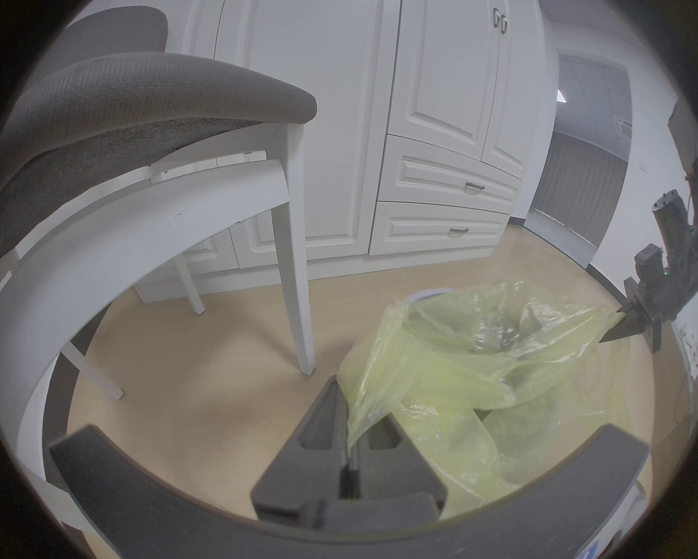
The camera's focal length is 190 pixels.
Prompt: Which is nearest the camera out of pixel (340, 336) and pixel (493, 160)?
a. pixel (340, 336)
b. pixel (493, 160)
Response: a

Prompt: Camera-to-pixel (386, 275) range?
a. 684 mm
b. 1898 mm
c. 1350 mm
d. 961 mm
Response: a

Prompt: What depth does the camera see pixel (267, 422) at?
a. 175 mm
b. 278 mm
c. 110 mm
d. 443 mm
Response: b

Prompt: How far does the camera sit from pixel (243, 409)?
a. 289 mm
b. 497 mm
Response: a

Prompt: depth from camera for pixel (294, 258)
a. 342 mm
b. 197 mm
c. 593 mm
Response: b

Prompt: Check whether the distance from the camera to pixel (213, 416) is below 100 mm.
a. Yes
b. No
Response: b

